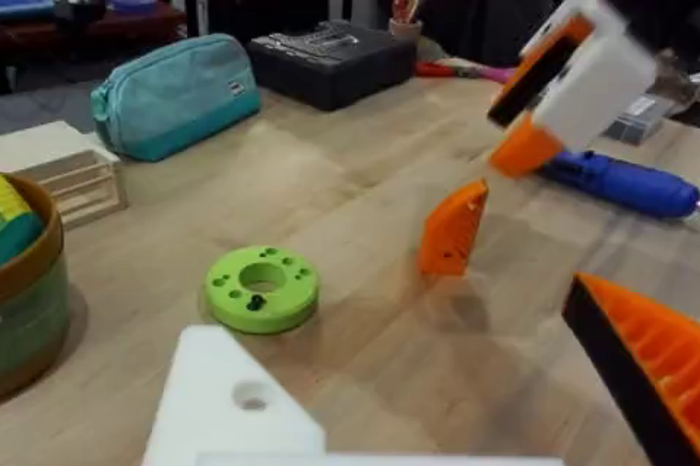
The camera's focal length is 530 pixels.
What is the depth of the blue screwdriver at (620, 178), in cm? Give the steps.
True span ≈ 4.8 cm
Opposite edges: (614, 204), (626, 160)
Apparent span = √((626 - 614)² + (204 - 160)²) = 46 px
Depth = focal length · true span / apparent span = 530 · 4.8 / 46 = 55.3 cm
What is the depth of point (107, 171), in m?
0.493
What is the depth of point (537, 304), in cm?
44.8
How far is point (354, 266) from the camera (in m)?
0.472
